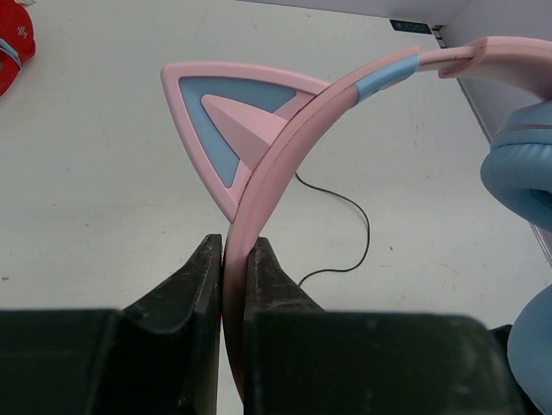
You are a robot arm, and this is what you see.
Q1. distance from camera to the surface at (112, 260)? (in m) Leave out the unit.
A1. 0.470

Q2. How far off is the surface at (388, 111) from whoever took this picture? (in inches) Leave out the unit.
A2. 29.4

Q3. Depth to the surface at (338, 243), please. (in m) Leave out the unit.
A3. 0.589

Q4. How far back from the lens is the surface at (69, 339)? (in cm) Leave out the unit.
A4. 3.1

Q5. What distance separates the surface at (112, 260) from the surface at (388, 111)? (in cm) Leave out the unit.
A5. 55.7

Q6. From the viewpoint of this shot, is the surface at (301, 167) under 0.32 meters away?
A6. No

